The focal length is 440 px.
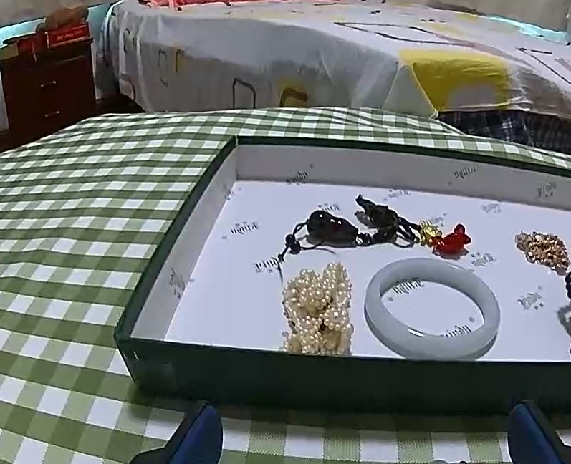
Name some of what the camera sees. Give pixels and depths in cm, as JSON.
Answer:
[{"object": "jewelry-filled green tray", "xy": [437, 384], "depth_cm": 14.7}]

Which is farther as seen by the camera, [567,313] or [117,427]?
[567,313]

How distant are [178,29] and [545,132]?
994mm

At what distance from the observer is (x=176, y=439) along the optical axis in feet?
0.304

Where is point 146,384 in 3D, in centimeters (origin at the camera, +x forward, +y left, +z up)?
(16.9, 5.9, -6.0)

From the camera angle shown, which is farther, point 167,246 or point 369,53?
point 369,53

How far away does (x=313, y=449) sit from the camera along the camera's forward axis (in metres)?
0.152

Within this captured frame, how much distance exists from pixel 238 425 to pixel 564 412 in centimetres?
14.2

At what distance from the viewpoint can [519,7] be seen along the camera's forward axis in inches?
61.09

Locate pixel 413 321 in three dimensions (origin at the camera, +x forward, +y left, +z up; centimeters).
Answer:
(20.8, -6.2, -4.4)

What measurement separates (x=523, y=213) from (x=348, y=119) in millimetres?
241

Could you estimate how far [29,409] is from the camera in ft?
0.541

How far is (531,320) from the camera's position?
20.5 centimetres

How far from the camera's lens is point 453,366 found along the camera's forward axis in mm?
140

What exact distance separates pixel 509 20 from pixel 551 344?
1.984 meters

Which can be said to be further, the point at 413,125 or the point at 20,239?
the point at 413,125

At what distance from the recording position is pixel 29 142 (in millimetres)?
1816

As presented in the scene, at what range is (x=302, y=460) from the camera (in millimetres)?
148
